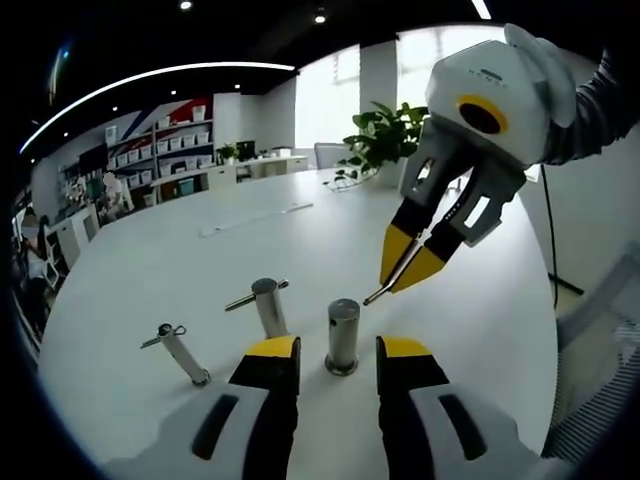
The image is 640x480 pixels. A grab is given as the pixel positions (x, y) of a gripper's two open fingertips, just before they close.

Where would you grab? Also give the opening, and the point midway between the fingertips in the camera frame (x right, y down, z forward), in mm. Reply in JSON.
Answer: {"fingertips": [[319, 343], [365, 335]], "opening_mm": 33, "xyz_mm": [7, 65, 137]}

